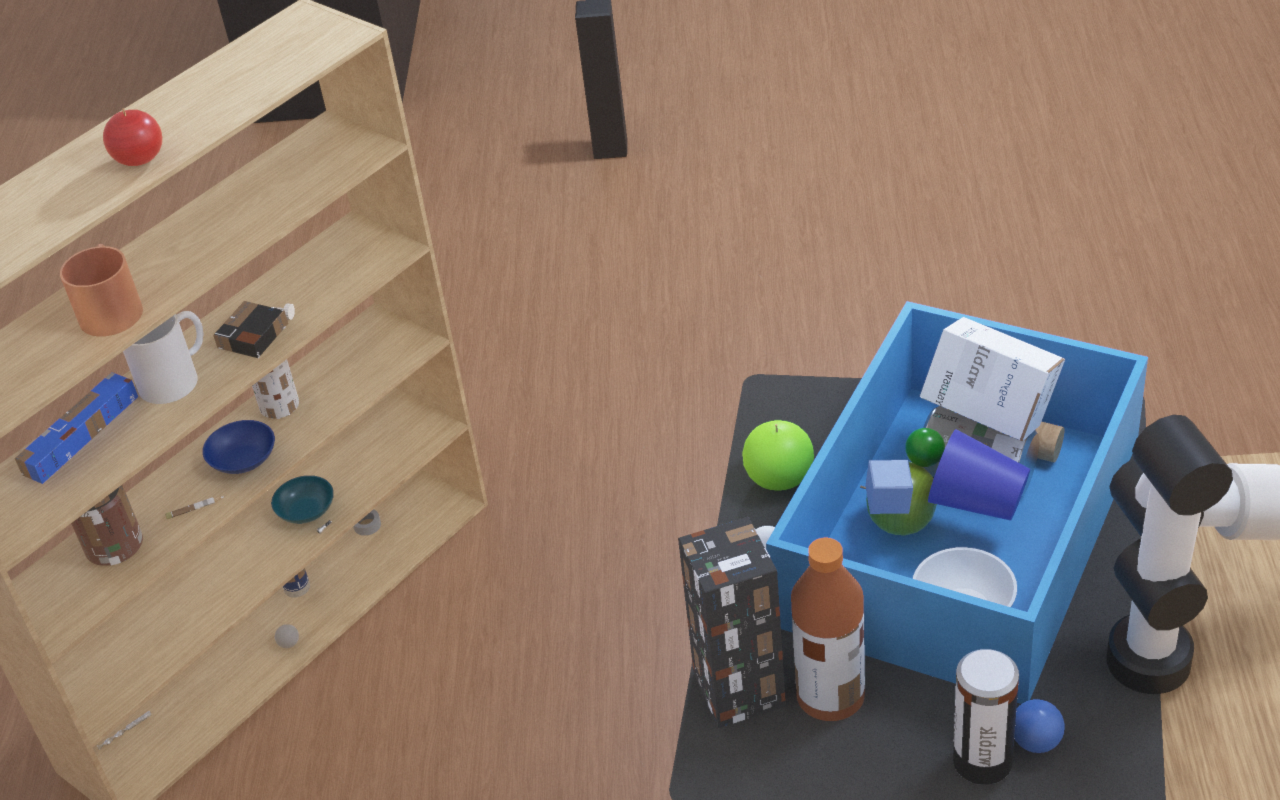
If you measured from the camera, would point 938,205 or the ball seen at 925,447 be closer?
A) point 938,205
B) the ball seen at 925,447
B
Camera-to-point 1147,622 range?
A) 2.34 metres
B) 3.34 metres
C) 1.14 metres
D) 1.63 metres
D
How far is the box seen at 733,620 from me, looking through this camera?
A) 1.02 metres
B) 0.64 metres
C) 1.63 metres
C
Need depth of the bottle seen at 828,635 from the camera.
A) 0.50 metres
B) 0.91 metres
C) 1.63 metres
D) 0.28 metres
C
